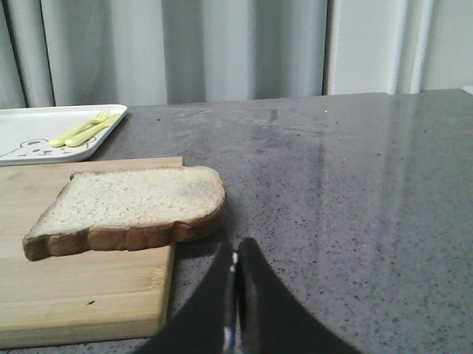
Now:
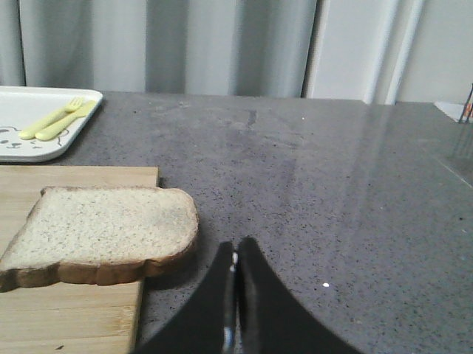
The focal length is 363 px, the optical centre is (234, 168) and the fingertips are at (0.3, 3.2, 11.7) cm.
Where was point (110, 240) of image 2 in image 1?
[138, 209]
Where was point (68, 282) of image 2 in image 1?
[98, 250]
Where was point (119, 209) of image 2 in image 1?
[146, 185]
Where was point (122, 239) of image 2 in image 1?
[150, 207]
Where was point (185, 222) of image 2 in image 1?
[212, 191]
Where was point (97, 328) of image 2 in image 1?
[128, 285]
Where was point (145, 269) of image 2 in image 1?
[174, 233]
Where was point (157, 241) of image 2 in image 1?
[184, 207]
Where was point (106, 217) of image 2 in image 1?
[133, 192]
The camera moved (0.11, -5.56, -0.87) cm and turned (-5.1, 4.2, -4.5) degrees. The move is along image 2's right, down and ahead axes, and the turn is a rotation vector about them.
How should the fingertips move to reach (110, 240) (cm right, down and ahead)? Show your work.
Same point in image 1: (138, 209)
Lens distortion: small
Without the rotation = (138, 209) rotated by (5.1, -4.2, 4.5) degrees = (108, 168)
Parallax in y = 168 - 240 = -72 px
Pixels from centre = 168 - 168 = 0 px
Depth = (focal length · move down - pixels from centre · move ahead) / parallax = (363 · (-5.56) - 0 · (-0.87)) / (-72) = (-2018.28 - 0) / (-72) = -2018.28 / (-72) = 28.0 cm
Right of the camera = (x - centre x) · depth / focal length = (110 - 234) · 28.0 / 363 = -9.6 cm
Down from the camera = (y - centre y) · depth / focal length = (240 - 168) · 28.0 / 363 = 5.6 cm
Offset = (right, down, depth) - fingertips = (-9.6, 5.6, 28.0) - (0.3, 3.2, 11.7) = (-9.9, 2.4, 16.3) cm
Between the fingers? no
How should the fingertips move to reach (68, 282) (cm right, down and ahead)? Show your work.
Same point in image 1: (98, 250)
Lens distortion: small
Without the rotation = (98, 250) rotated by (5.1, -4.2, 4.5) degrees = (64, 207)
Parallax in y = 207 - 282 = -75 px
Pixels from centre = 207 - 168 = 39 px
Depth = (focal length · move down - pixels from centre · move ahead) / parallax = (363 · (-5.56) - 39 · (-0.87)) / (-75) = (-2018.28 - (-33.93)) / (-75) = -1984.35 / (-75) = 26.5 cm
Right of the camera = (x - centre x) · depth / focal length = (68 - 234) · 26.5 / 363 = -12.1 cm
Down from the camera = (y - centre y) · depth / focal length = (282 - 168) · 26.5 / 363 = 8.3 cm
Offset = (right, down, depth) - fingertips = (-12.1, 8.3, 26.5) - (0.3, 3.2, 11.7) = (-12.4, 5.1, 14.8) cm
Between the fingers? no
